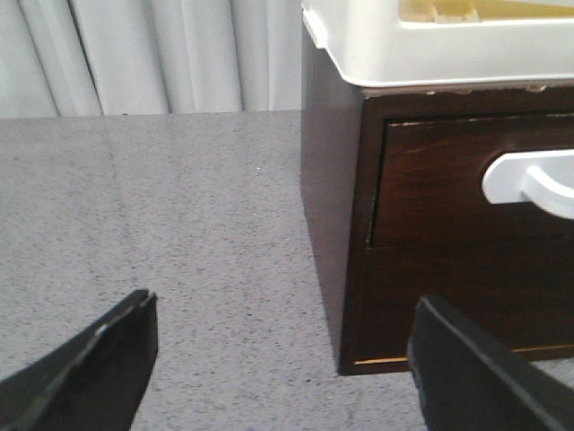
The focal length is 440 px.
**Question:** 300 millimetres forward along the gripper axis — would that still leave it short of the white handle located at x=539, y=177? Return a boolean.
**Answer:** False

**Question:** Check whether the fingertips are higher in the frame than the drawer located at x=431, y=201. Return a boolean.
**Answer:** False.

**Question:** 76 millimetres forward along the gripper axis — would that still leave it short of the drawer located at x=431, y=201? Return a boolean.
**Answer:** True

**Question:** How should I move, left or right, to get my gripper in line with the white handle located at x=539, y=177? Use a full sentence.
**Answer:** Relative to the end effector, the white handle located at x=539, y=177 falls on the right.

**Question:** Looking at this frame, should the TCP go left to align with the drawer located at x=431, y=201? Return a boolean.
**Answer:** False

